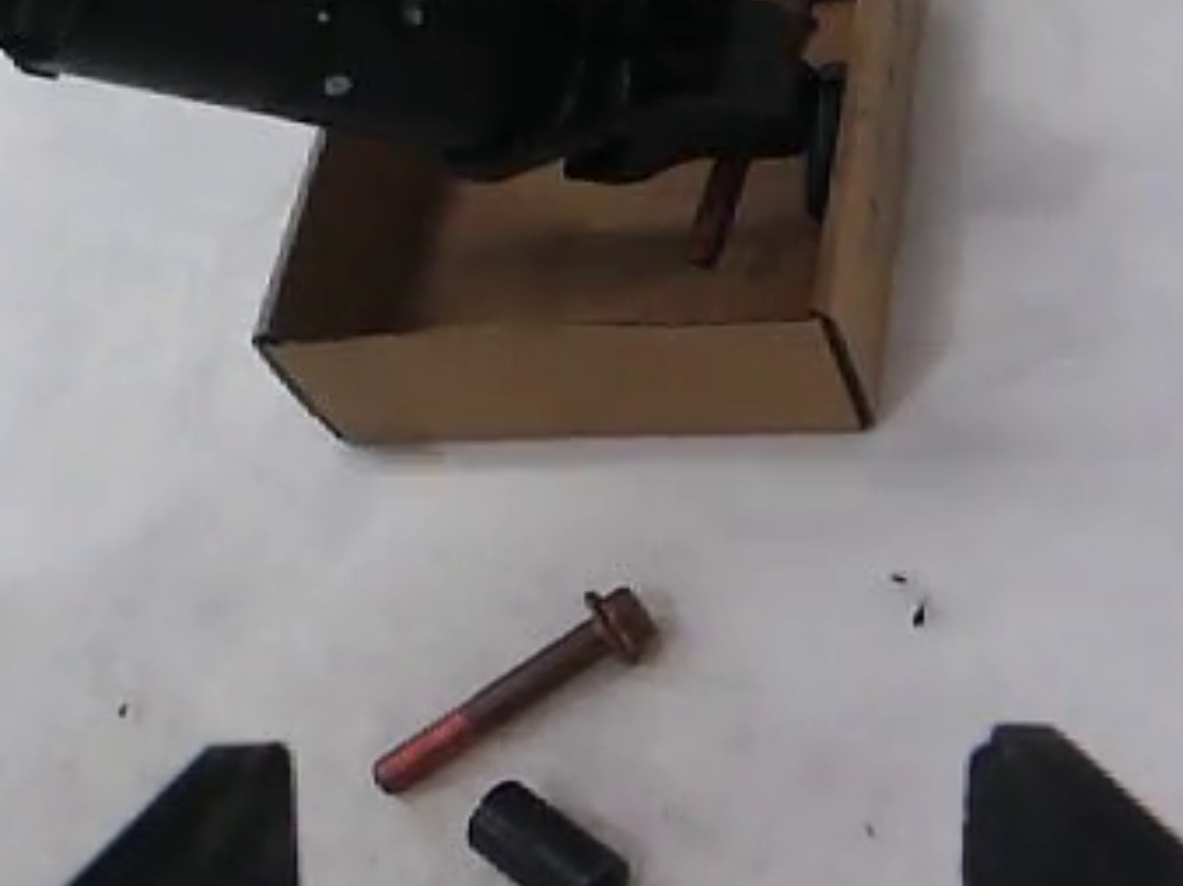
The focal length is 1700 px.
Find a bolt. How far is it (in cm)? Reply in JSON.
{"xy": [617, 628], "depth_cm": 39.3}
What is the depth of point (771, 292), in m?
0.444
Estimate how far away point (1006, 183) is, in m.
0.441
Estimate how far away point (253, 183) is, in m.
0.530
